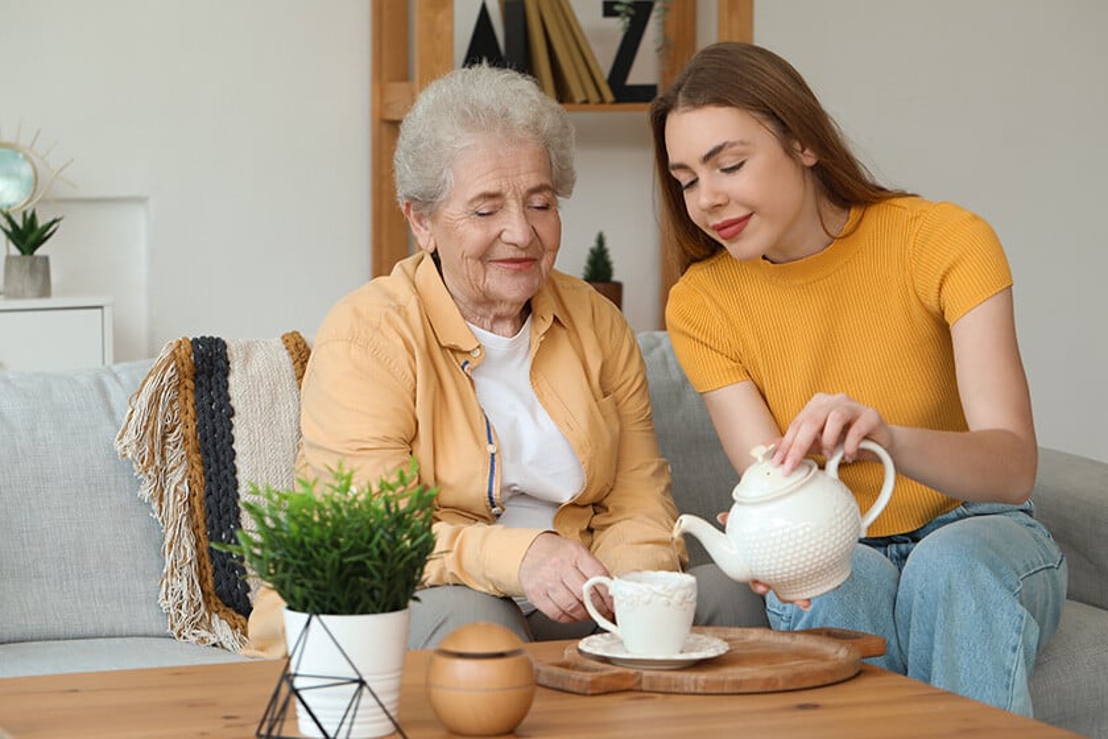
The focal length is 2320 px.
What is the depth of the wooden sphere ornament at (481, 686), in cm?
192.7
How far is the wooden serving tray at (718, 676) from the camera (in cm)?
211.6
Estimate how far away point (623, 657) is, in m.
2.152
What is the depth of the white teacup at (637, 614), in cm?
212.4
